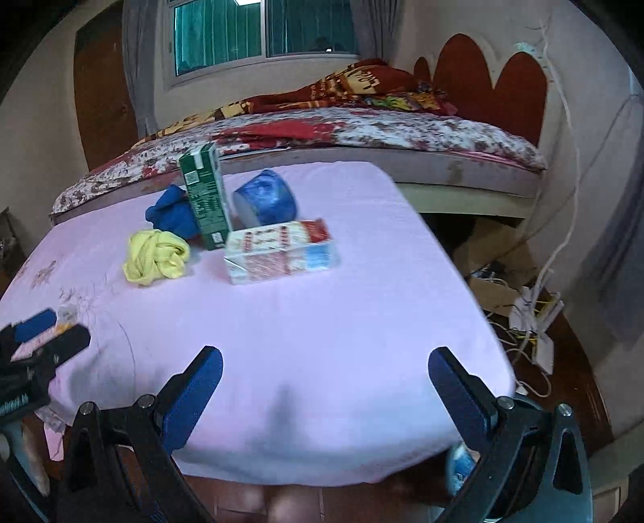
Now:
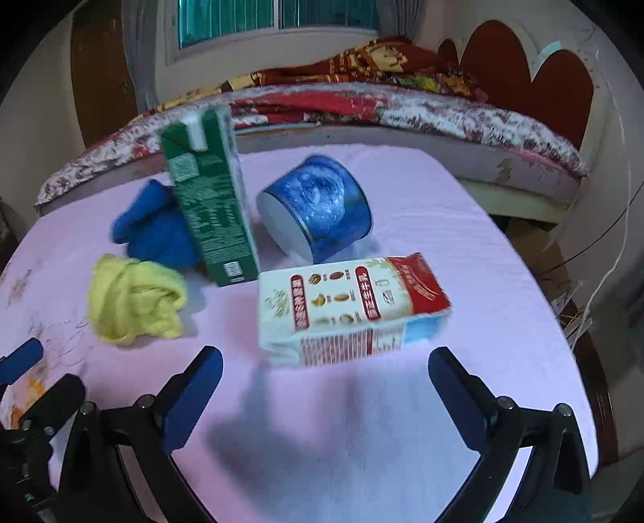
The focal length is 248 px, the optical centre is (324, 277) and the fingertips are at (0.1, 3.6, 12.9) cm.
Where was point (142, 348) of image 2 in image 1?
[157, 286]
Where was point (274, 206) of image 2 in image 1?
[239, 199]
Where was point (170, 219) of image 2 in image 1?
[183, 206]
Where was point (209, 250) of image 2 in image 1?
[203, 225]
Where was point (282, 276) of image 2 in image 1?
[241, 233]
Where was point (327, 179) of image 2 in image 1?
[268, 182]
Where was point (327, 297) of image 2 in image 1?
[262, 240]
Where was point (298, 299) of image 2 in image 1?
[247, 241]
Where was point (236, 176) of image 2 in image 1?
[219, 182]
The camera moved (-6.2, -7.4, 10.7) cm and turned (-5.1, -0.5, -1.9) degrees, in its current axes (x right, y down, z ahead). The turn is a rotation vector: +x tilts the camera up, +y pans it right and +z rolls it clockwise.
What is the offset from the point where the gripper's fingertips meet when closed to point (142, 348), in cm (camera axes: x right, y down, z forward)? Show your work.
In image 1: (157, 286)
Lens distortion: too large to triangulate
Depth ≈ 14.8 cm
Right of the camera ≈ -14.2 cm
Down from the camera ≈ 5.6 cm
From the fingertips = (right, down, depth) - fingertips = (-14.2, 5.6, 14.8) - (0.1, 3.6, 12.9) = (-14.3, 2.0, 1.9) cm
Between the fingers? no
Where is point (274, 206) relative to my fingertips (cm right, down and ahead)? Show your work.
In image 1: (239, 199)
Lens distortion: too large to triangulate
Depth ≈ 15.8 cm
Right of the camera ≈ -3.4 cm
Down from the camera ≈ -4.7 cm
From the fingertips = (right, down, depth) - fingertips = (-3.4, -4.7, 15.8) - (0.1, 3.6, 12.9) = (-3.5, -8.3, 2.9) cm
Between the fingers? no
